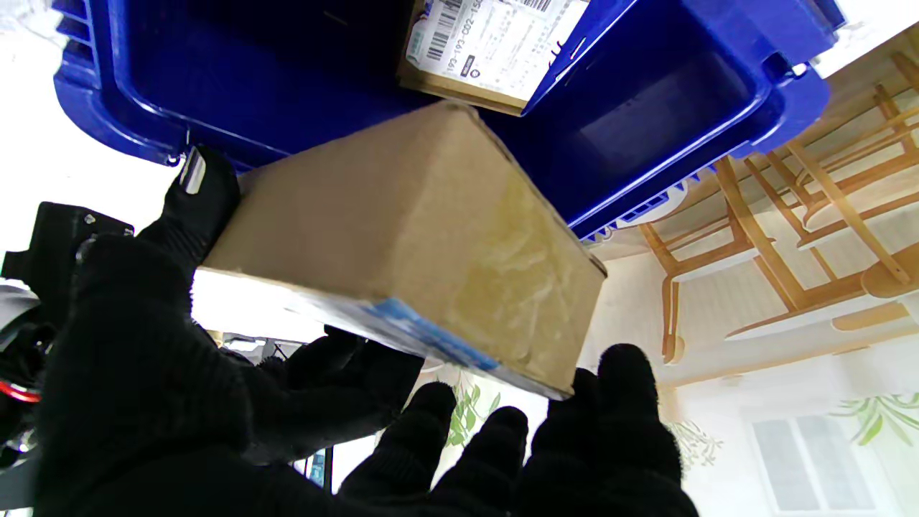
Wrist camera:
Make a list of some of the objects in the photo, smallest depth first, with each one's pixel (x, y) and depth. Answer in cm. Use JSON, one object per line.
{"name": "blue plastic crate", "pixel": [642, 96], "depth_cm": 25.1}
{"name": "wooden chair", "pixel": [741, 249], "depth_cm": 58.5}

